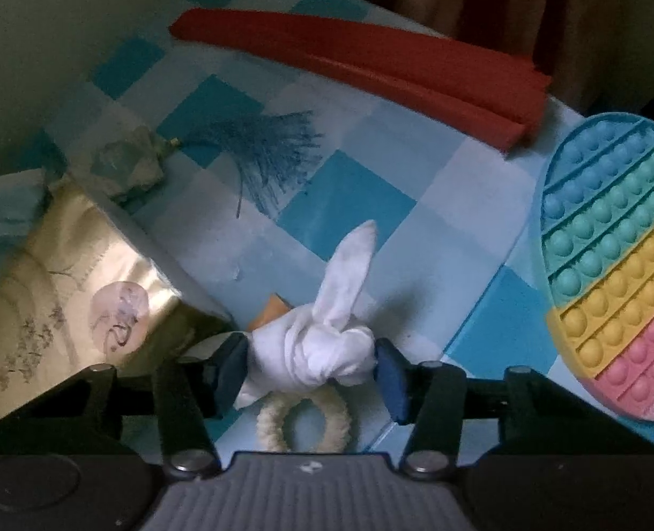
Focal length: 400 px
[request] I'm wondering how far the surface at (250,217) is from the white knotted cloth at (319,341). In centimetres, please.
[reply] 10.1
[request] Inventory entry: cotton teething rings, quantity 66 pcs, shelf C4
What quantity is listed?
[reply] 66 pcs
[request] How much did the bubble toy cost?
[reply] Can't tell from the photo
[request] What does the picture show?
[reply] A dark gripper is at a knotted white cloth with a ring, near a gold packet, a blue tassel, a red strip and a colourful bubble toy.
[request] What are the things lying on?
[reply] They are on a blue, teal and white checked surface.
